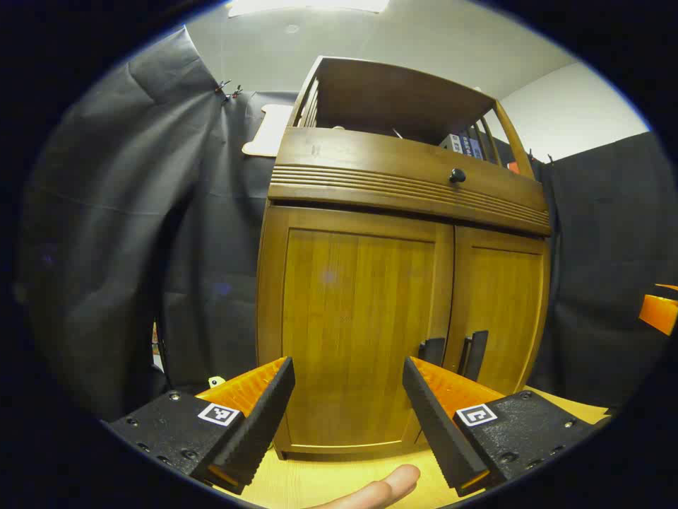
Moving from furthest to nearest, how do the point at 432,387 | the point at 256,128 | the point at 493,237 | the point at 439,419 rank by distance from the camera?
the point at 256,128 > the point at 493,237 > the point at 432,387 > the point at 439,419

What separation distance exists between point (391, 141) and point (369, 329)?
0.320 m

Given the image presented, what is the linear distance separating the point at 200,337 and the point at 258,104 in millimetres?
1022

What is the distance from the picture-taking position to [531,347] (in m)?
0.303

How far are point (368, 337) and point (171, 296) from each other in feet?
1.869

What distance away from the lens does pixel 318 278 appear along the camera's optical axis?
0.920ft

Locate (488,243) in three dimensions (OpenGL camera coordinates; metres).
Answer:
(0.242, 0.021, -0.309)

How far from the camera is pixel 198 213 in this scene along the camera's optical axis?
604mm

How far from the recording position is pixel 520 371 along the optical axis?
0.975 feet

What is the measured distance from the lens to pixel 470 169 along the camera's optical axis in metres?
0.317

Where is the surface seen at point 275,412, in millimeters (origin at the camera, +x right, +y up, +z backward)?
(-36, -96, -90)

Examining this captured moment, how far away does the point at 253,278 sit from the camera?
0.633m

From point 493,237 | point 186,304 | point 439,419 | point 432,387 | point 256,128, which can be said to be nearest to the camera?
point 439,419

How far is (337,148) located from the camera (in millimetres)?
298

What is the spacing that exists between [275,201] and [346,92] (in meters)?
0.583

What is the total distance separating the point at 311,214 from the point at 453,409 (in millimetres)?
272

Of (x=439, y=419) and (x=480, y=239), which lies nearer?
(x=439, y=419)

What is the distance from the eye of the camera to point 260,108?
0.701 metres

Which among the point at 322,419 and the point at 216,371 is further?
the point at 216,371

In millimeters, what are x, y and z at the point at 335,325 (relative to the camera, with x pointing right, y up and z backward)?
(-5, -103, -276)

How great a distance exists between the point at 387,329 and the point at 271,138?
0.774 m

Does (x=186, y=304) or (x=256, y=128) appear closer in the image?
(x=186, y=304)

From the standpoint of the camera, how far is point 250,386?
0.320ft
